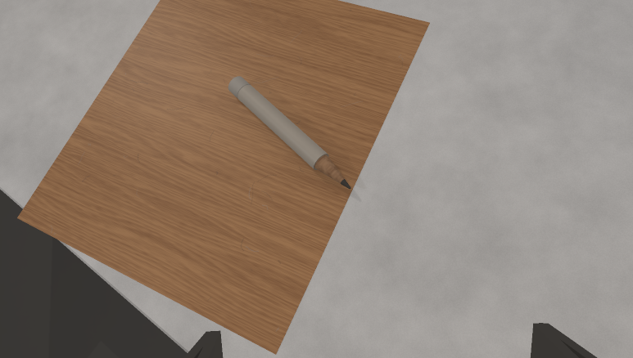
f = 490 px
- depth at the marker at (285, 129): 0.404 metres
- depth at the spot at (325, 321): 0.359 metres
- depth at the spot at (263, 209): 0.400 metres
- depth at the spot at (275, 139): 0.422 metres
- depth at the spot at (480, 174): 0.377 metres
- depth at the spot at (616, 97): 0.378 metres
